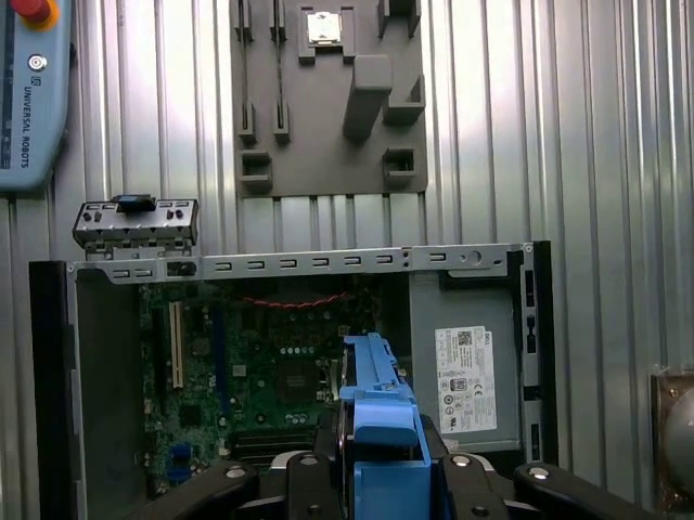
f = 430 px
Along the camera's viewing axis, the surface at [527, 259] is 30.9 cm out.
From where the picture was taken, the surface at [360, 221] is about 46.8 cm away.
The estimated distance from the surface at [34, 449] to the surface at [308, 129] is 44.6 cm.
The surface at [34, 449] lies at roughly 44.8 cm from the camera.
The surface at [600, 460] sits 48.3 cm from the camera.
